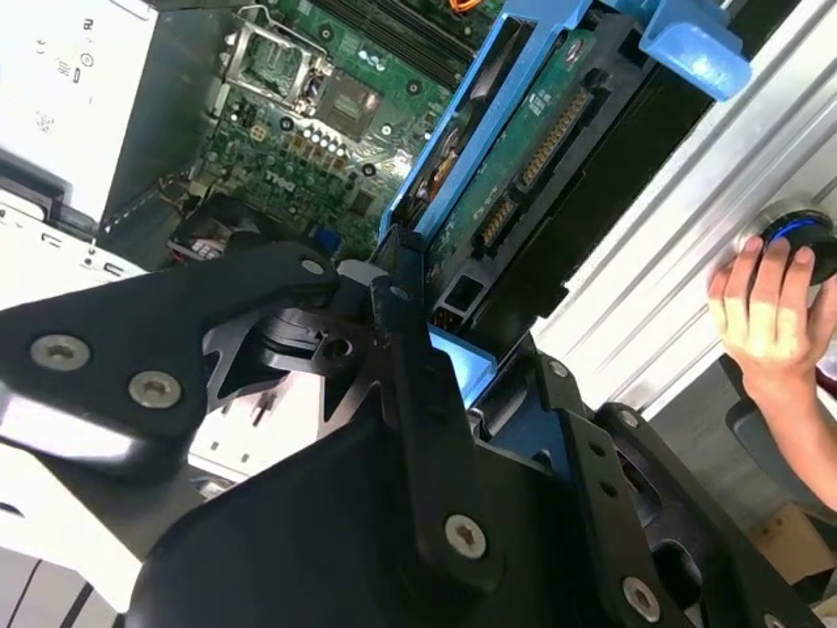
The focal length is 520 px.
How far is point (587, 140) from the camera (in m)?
0.109
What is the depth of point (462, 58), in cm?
37.8
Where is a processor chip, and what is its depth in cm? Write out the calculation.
Location: (349, 104)
Edges: (324, 92), (372, 119)
Size in pixels = √((372 − 324)² + (119 − 92)²) = 55 px
True size ≈ 4.2 cm
Distance from the camera = focal length × true size ÷ size in pixels = 520 × 4.2 ÷ 55 = 39.7 cm
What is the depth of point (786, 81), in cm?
40.6
